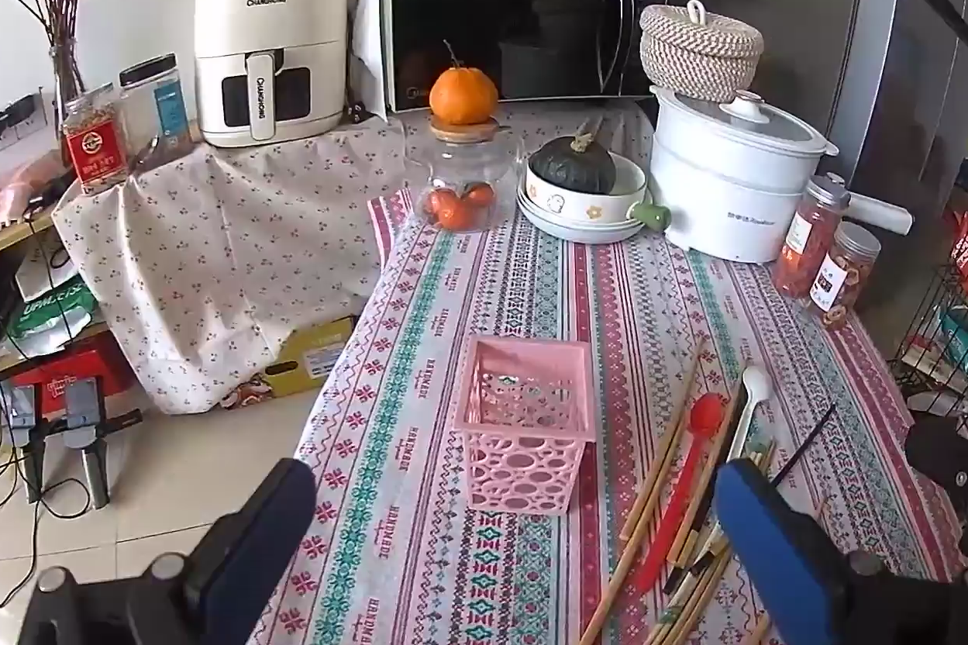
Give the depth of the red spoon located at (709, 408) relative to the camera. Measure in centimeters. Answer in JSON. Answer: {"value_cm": 37.5}
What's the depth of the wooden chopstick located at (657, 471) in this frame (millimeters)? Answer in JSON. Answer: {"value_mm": 330}
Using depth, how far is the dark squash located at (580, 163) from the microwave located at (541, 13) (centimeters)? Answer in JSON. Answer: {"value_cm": 26.2}
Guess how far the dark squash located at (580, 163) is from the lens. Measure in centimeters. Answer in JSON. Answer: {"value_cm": 52.1}
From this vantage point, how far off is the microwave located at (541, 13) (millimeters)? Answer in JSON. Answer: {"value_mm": 566}
